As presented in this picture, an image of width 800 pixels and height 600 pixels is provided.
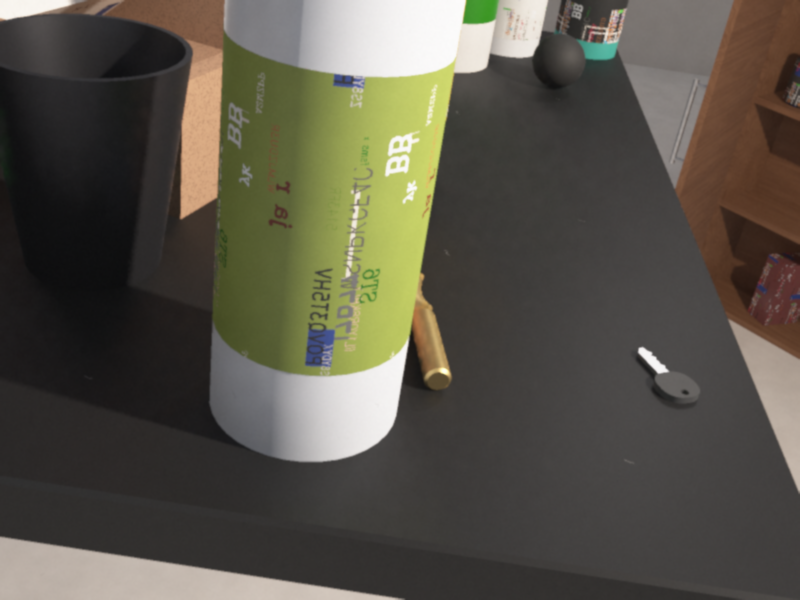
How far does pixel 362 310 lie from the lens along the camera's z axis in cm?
32.8

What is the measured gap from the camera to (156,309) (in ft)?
1.415

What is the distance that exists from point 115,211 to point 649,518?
255mm

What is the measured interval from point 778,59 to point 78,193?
1901 millimetres

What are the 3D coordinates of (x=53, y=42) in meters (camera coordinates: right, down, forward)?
(-0.160, -0.119, 0.441)

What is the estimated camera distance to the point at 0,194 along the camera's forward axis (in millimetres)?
503

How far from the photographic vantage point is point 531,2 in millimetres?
821

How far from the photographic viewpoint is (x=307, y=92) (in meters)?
0.284

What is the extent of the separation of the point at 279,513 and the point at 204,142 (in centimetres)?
24.0

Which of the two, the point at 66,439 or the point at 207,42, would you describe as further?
the point at 207,42

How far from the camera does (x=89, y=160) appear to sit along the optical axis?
1.295 ft

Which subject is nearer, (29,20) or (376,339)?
(376,339)

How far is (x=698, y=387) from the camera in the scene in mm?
430

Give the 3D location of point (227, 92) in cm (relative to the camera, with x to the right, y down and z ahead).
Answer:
(-5.5, -6.6, 30.5)

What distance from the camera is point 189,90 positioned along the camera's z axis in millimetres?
475

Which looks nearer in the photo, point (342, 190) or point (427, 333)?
point (342, 190)

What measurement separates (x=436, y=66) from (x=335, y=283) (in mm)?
78
